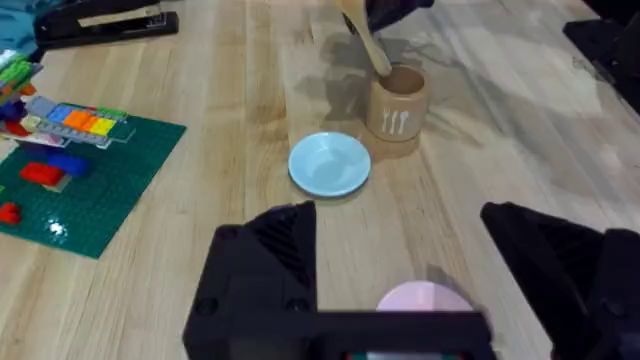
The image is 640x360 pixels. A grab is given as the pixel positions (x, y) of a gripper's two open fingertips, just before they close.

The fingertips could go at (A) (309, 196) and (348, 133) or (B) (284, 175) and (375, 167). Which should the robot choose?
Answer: B

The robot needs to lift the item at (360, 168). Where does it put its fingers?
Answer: [[283, 167], [375, 167]]

